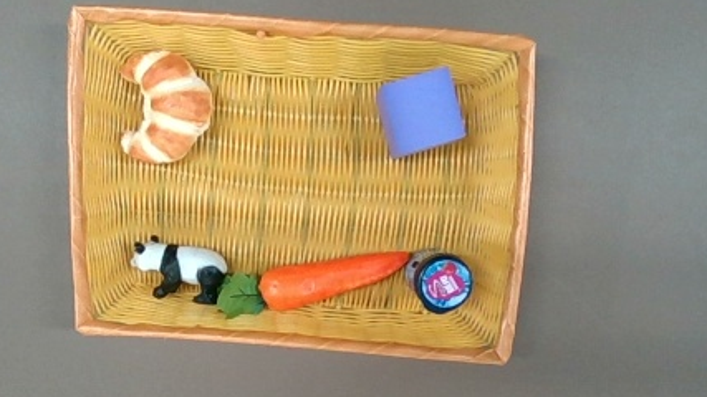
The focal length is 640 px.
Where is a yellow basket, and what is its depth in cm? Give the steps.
Position in the image: (290, 181)
Opposite edges: (70, 169), (527, 200)
Apparent span = sqrt((527 - 70)^2 + (200 - 169)^2) = 458 px
Physical span ≈ 39.9 cm
Depth = focal length * physical span / apparent span = 640 * 39.9 / 458 = 55.8 cm
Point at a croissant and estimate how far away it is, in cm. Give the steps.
Position in the image: (176, 93)
Opposite edges: (166, 52), (166, 162)
Apparent span = 162 - 52 = 110 px
Physical span ≈ 9.6 cm
Depth = focal length * physical span / apparent span = 640 * 9.6 / 110 = 55.9 cm
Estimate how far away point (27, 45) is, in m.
0.605
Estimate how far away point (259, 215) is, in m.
0.620
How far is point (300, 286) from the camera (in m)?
0.600
